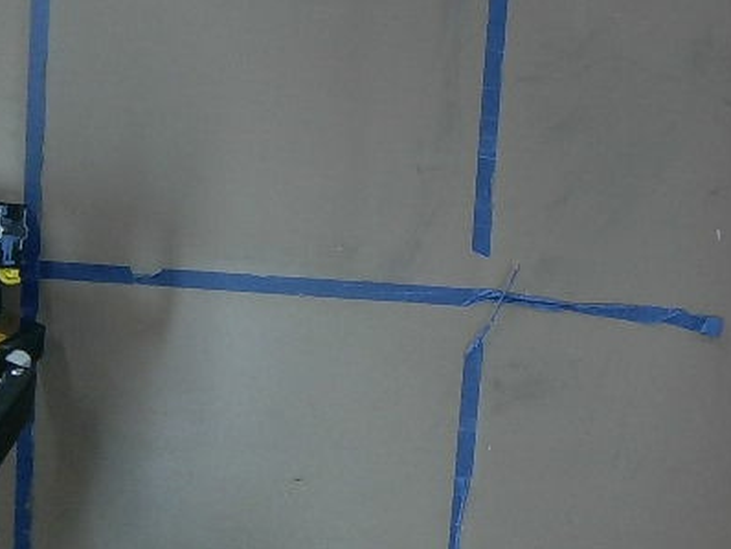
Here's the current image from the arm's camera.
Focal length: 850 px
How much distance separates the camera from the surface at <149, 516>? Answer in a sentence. From where the picture was taken, the surface at <149, 516> is about 48.7 centimetres away.
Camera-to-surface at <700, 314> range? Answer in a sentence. The distance between the lens and the surface at <700, 314> is 45.3 centimetres.
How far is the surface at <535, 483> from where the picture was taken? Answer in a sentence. The distance between the lens and the surface at <535, 483> is 46.9 centimetres.
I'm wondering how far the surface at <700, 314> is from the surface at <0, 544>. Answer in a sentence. The surface at <0, 544> and the surface at <700, 314> sit about 40.8 centimetres from each other.
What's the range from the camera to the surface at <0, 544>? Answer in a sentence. The distance between the lens and the surface at <0, 544> is 49.5 centimetres.
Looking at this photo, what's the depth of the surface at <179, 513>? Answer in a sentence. The distance between the lens and the surface at <179, 513> is 48.6 centimetres.
